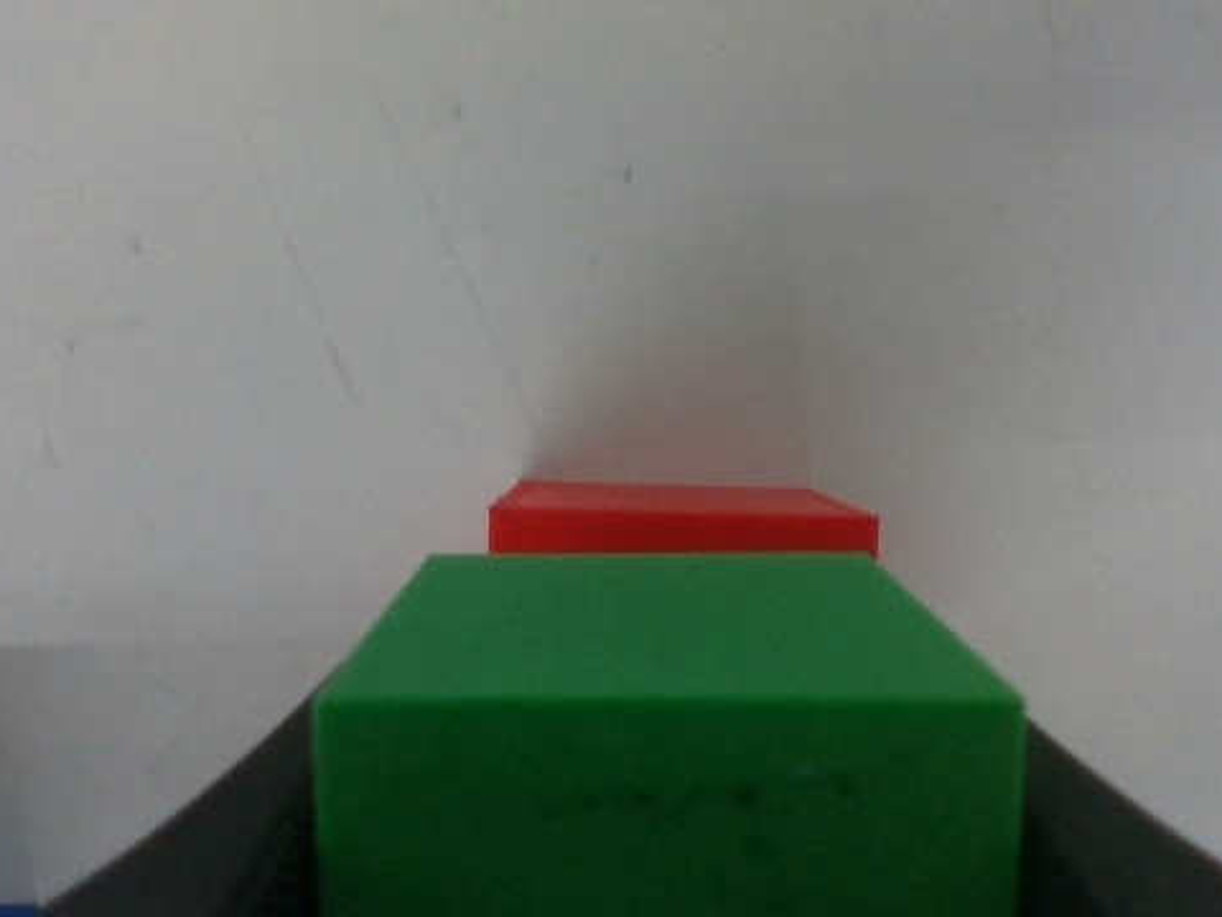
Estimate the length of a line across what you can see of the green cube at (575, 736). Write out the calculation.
Actual span ≈ 5.8 cm
Edge pixels: (314, 736), (1024, 736)
Apparent span = 1024 - 314 = 710 px
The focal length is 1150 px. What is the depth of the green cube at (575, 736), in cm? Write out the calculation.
Depth = focal length * actual span / apparent span = 1150 * 5.8 / 710 = 9.4 cm
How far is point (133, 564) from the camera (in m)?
0.198
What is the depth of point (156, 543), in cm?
19.7
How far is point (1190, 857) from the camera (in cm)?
8.2
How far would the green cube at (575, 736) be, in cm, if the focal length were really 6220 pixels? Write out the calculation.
Depth = focal length * actual span / apparent span = 6220 * 5.8 / 710 = 50.8 cm
